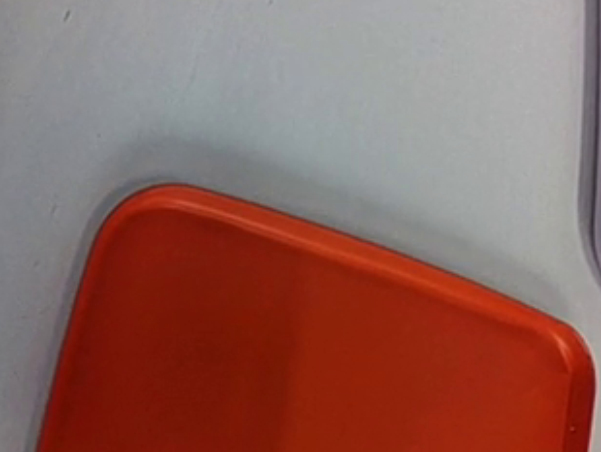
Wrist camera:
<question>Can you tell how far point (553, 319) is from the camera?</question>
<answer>22.5 centimetres or so.</answer>
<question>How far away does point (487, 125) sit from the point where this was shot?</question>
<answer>Point (487, 125) sits about 24.5 centimetres away.</answer>
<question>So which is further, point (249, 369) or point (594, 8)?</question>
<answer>I'd go with point (594, 8).</answer>
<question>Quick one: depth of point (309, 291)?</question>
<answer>That's 19.7 centimetres.</answer>
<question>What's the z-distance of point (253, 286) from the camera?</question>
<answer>The camera is 19.0 centimetres from point (253, 286).</answer>
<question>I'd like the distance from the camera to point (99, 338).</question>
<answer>Roughly 16.9 centimetres.</answer>
